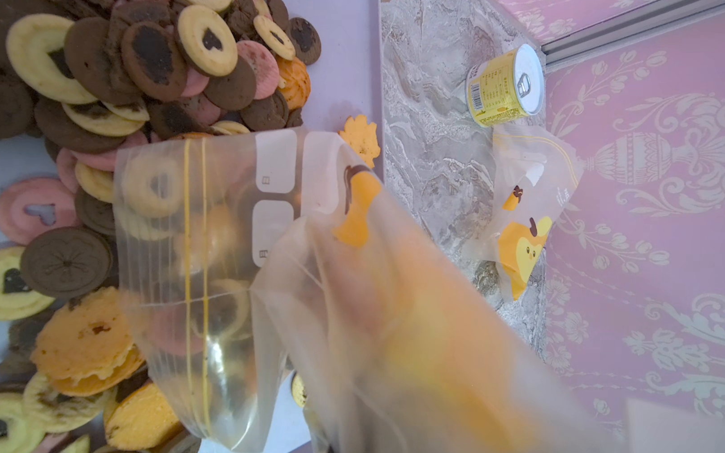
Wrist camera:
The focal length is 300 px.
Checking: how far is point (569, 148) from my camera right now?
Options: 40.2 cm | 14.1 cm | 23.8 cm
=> 40.2 cm
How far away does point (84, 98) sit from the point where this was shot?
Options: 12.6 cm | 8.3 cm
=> 12.6 cm
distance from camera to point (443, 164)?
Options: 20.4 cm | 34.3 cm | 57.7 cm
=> 34.3 cm
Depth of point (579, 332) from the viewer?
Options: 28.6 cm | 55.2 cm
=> 55.2 cm
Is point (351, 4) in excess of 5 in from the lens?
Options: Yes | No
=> Yes
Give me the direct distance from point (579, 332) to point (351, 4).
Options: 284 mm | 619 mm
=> 619 mm
